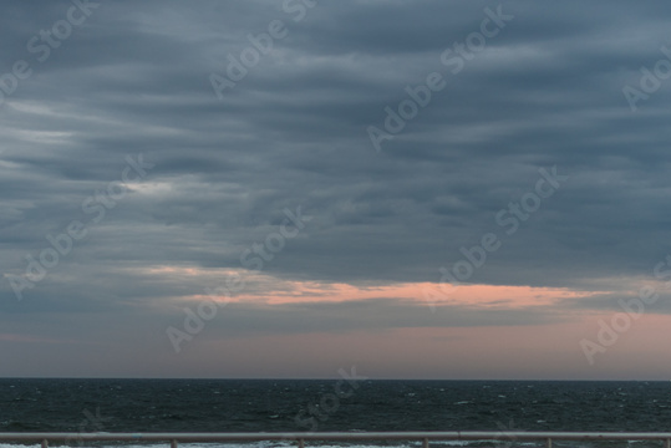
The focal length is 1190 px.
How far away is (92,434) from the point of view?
12456 mm

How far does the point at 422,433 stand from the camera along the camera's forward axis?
12.4 m

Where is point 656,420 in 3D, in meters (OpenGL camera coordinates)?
(18.81, -11.49, -69.29)

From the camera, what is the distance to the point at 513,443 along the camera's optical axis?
169 ft

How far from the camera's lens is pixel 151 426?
206 ft

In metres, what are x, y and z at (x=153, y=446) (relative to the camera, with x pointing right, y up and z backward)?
(-2.03, -2.49, -13.30)

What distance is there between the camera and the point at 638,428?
6248cm

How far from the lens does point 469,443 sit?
51.2 m

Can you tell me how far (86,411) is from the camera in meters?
73.7

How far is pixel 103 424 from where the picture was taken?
210ft

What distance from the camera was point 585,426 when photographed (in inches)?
2586

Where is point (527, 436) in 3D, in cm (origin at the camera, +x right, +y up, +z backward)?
(208, -230, -1285)
